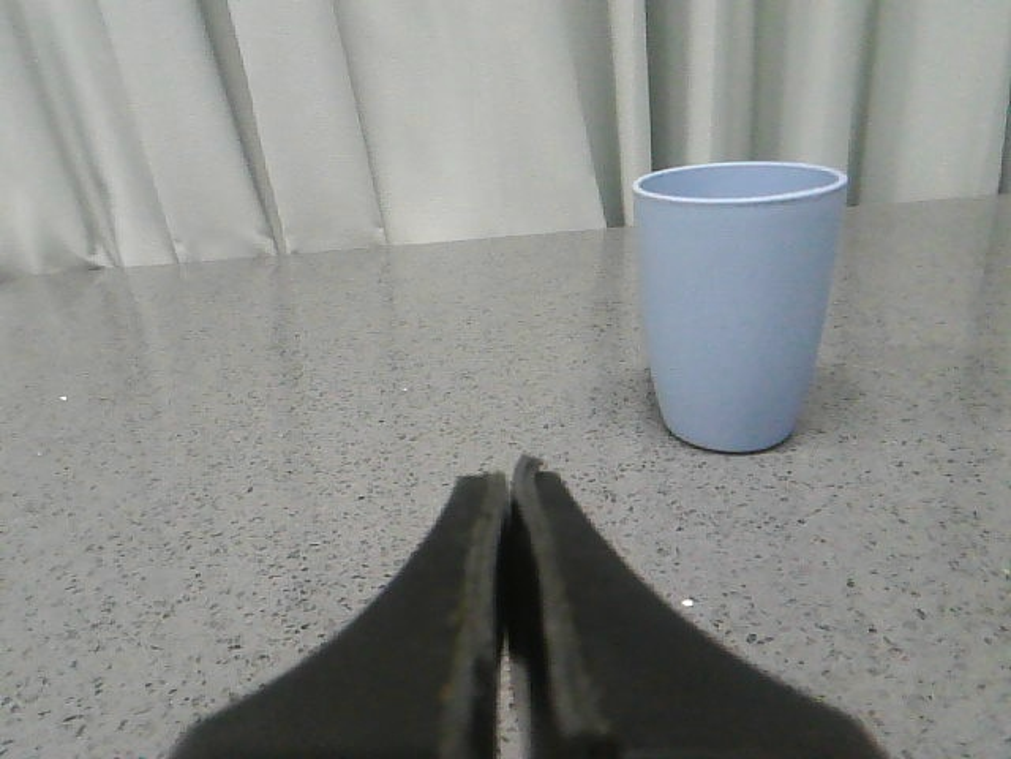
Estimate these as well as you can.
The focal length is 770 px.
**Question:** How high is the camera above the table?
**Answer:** 16.1cm

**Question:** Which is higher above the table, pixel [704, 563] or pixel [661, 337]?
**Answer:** pixel [661, 337]

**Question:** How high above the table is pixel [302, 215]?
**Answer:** 3.5cm

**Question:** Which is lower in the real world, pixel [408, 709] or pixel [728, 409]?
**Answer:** pixel [728, 409]

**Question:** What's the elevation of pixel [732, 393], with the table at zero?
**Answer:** 3.0cm

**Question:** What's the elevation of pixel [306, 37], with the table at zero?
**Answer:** 17.2cm

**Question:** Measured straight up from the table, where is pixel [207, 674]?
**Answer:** 0.0cm

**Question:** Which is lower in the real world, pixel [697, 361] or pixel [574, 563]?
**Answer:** pixel [697, 361]

